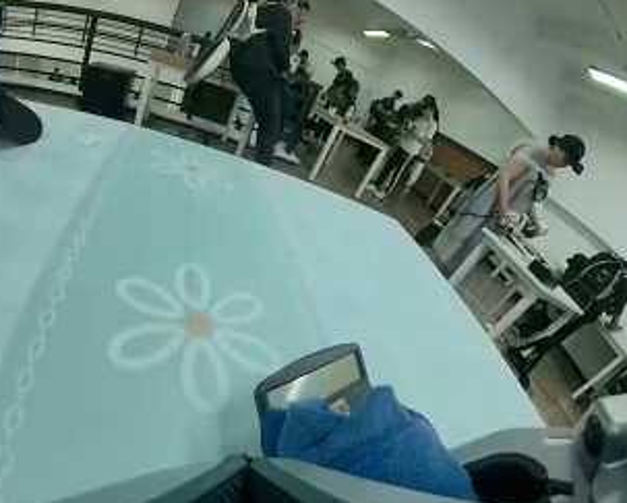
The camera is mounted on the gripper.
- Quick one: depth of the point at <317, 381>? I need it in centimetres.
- 20.8 cm.
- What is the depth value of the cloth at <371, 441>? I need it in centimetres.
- 12.9 cm.
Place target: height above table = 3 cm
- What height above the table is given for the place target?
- 3 cm
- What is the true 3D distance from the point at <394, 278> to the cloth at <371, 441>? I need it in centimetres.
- 42.8 cm.
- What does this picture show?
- A tilted view over a pale table with a bunched blue cloth and a dark-framed object near the gripper, with several people working at white tables in the room behind.
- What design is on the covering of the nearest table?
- It has white outlined flowers and a chain-like line of small loops on a pale blue-green background.
